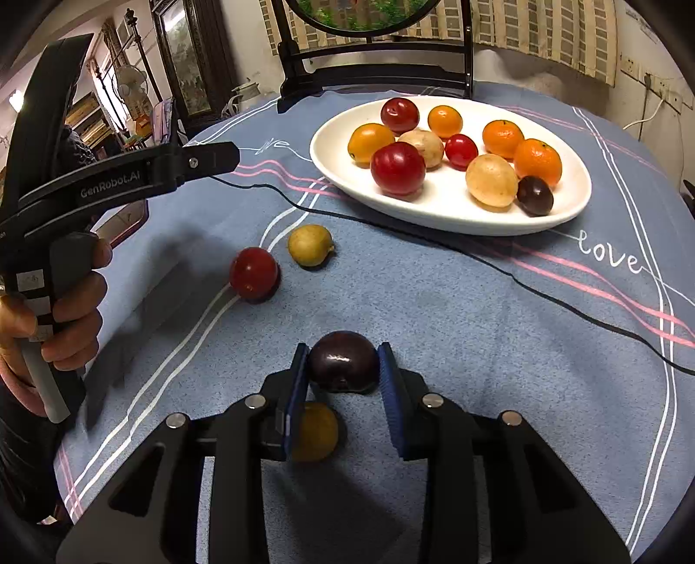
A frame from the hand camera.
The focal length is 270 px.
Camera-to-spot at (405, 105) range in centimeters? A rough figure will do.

23

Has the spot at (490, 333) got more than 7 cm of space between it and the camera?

Yep

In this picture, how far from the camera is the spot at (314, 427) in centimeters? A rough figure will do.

9

